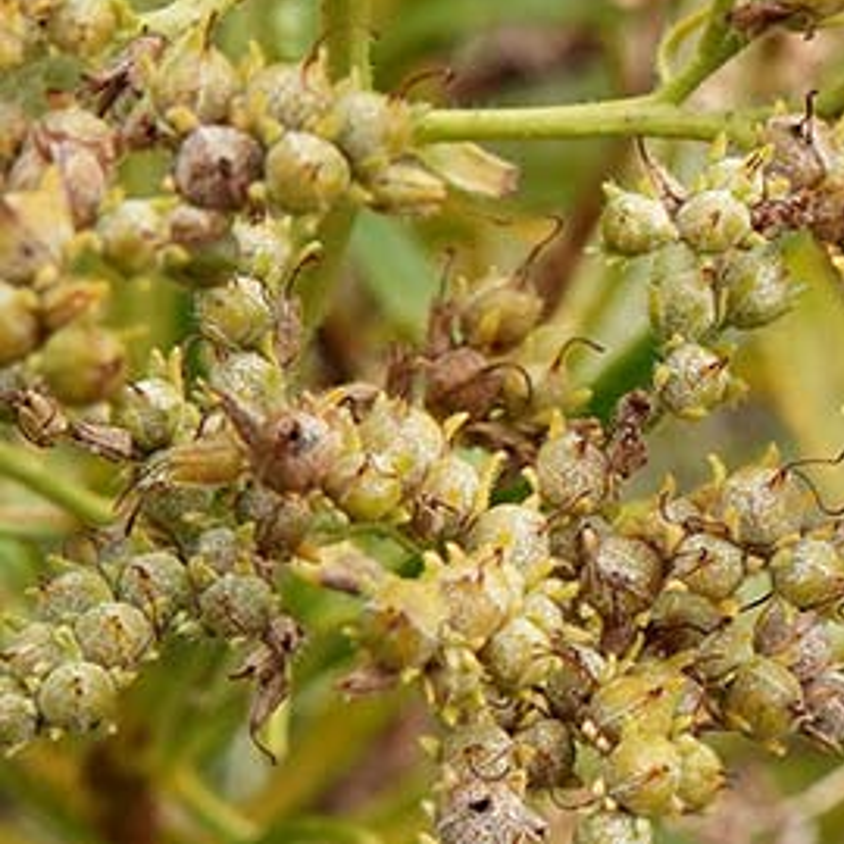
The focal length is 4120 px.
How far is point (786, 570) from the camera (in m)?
0.172
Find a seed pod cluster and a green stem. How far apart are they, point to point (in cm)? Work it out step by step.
Seed pod cluster: pixel (617, 639), depth ≈ 17.0 cm
Green stem: pixel (589, 123), depth ≈ 18.1 cm
Difference across the image ≈ 2.2 cm
Depth difference = 18.1 − 17.0 = 1.1 cm
Straight-line distance = √(difference across the image² + depth difference²) = √(2.2² + 1.1²) = 2.5 cm
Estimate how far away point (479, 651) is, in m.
0.164
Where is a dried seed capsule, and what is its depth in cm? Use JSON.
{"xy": [639, 701], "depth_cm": 16.8}
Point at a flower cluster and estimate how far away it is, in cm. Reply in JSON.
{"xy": [701, 270], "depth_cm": 17.5}
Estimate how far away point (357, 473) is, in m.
0.165
